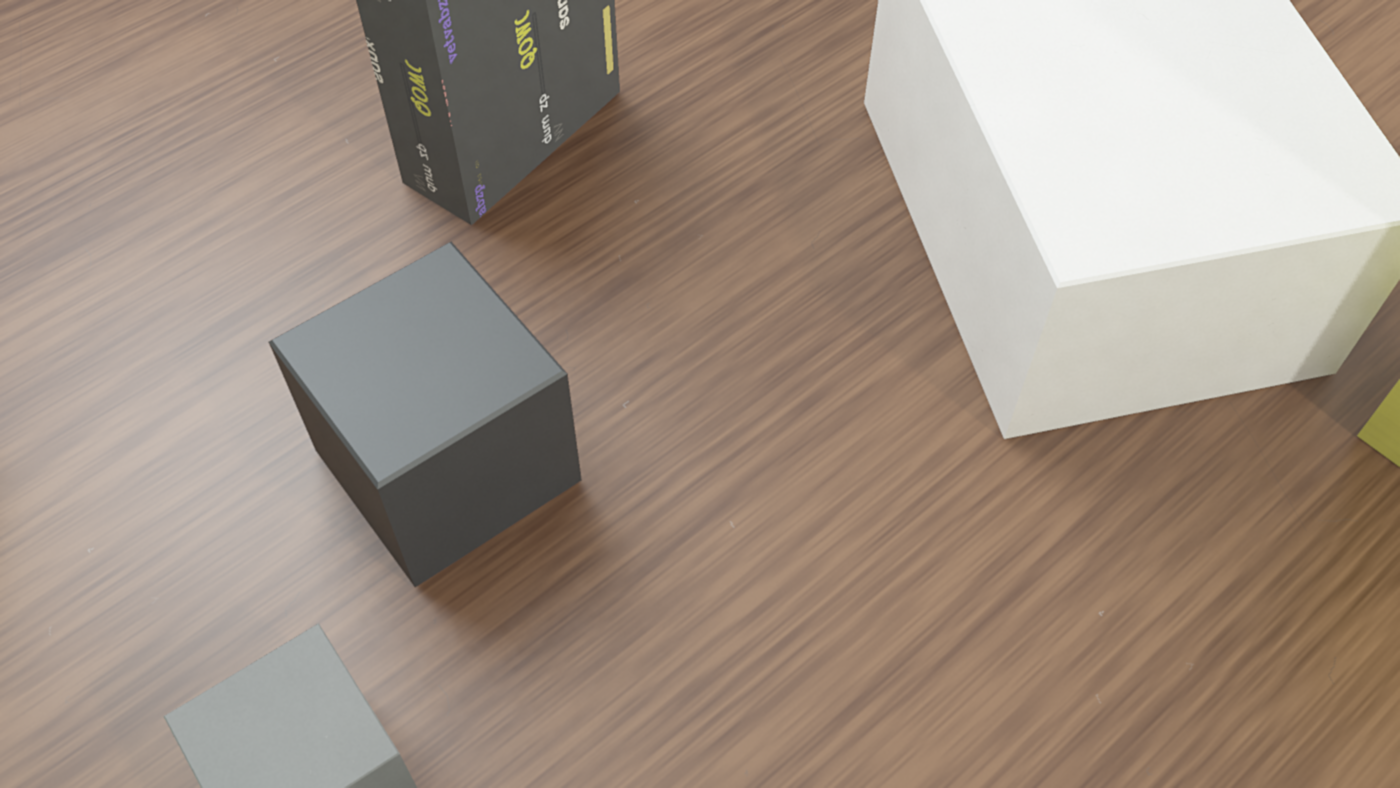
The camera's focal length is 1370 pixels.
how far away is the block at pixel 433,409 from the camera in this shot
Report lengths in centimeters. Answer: 29.1 cm.
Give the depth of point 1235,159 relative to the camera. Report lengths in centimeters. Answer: 31.3 cm.
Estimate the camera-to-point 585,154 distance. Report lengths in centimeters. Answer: 39.8 cm.
